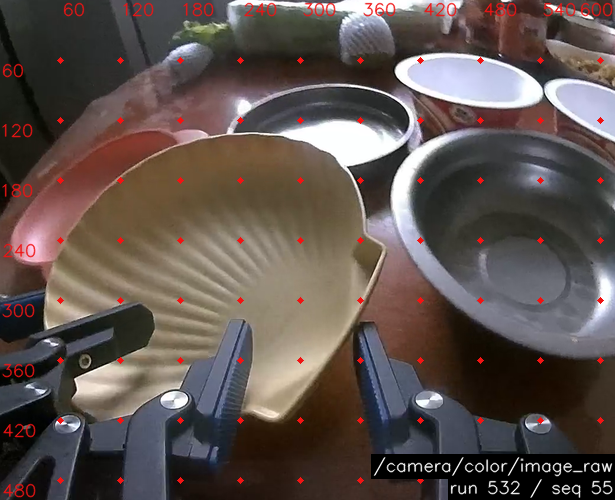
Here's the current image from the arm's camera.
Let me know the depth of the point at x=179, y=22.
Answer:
approx. 99.1 cm
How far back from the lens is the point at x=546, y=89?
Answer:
approx. 20.0 cm
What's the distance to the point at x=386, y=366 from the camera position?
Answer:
approx. 9.6 cm
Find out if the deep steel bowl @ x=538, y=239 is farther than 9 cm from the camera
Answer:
yes
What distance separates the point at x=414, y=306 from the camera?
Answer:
approx. 16.7 cm
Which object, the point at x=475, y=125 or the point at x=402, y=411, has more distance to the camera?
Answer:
the point at x=475, y=125
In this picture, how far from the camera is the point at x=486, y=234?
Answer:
approx. 18.4 cm
